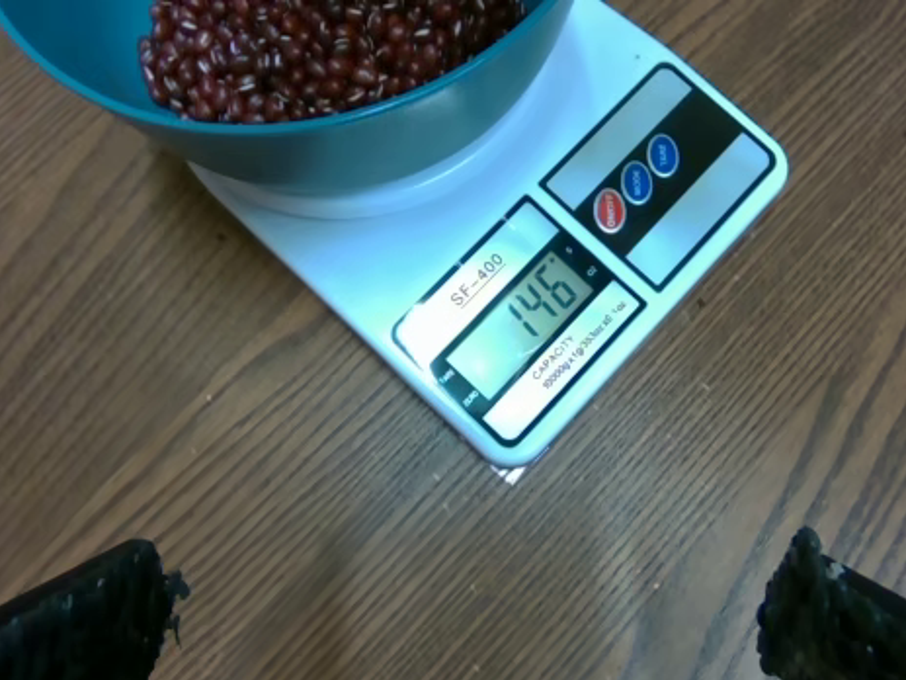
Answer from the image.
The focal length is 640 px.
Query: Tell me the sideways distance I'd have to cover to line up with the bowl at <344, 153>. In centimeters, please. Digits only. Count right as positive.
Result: -3
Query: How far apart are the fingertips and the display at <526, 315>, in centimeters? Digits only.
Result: 13
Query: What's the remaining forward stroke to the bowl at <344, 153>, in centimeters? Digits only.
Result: 9
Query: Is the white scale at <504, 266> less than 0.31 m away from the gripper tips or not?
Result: yep
